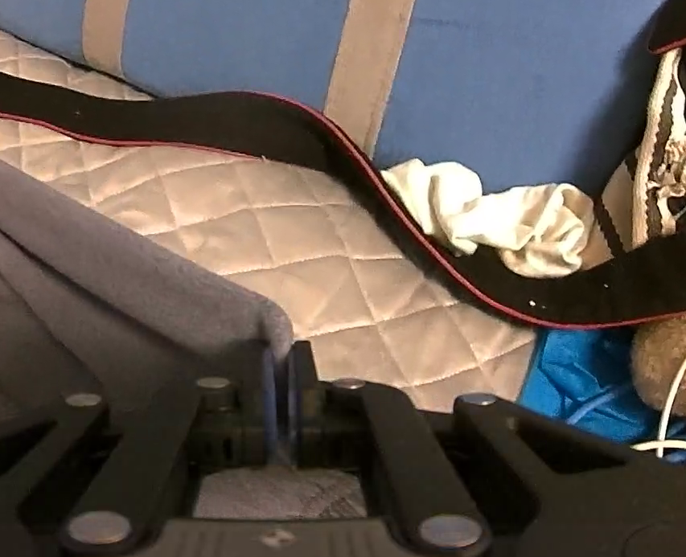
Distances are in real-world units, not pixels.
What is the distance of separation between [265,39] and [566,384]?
299 millimetres

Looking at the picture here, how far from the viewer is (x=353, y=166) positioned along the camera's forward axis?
1.255ft

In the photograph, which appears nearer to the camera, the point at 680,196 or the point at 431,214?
the point at 680,196

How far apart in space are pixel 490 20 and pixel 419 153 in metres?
0.10

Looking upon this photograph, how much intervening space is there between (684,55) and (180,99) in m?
0.34

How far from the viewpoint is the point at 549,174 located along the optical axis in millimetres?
376

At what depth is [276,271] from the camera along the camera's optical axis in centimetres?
33.6

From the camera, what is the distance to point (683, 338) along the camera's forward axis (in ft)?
0.89

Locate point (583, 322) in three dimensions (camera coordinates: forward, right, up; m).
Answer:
(0.315, 0.135, -0.027)

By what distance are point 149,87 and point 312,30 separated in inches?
5.94

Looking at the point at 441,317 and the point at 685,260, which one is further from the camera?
the point at 441,317

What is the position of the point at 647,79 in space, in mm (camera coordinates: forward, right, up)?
(335, 201, 121)

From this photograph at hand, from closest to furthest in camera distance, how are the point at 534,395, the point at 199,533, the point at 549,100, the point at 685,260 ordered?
1. the point at 199,533
2. the point at 685,260
3. the point at 534,395
4. the point at 549,100

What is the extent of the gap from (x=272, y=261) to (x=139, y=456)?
27.0 cm

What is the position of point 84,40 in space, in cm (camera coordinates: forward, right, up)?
(44.1, -21.6, 19.9)

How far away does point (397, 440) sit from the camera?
0.267 feet

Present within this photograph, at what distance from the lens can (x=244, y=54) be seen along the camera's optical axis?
1.315 feet

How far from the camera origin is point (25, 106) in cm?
40.8

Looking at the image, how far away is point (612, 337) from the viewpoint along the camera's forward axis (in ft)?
1.08

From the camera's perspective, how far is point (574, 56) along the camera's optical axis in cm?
34.1

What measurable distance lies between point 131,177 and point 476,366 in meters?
0.24

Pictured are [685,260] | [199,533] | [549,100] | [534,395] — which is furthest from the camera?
[549,100]

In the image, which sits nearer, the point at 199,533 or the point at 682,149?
the point at 199,533
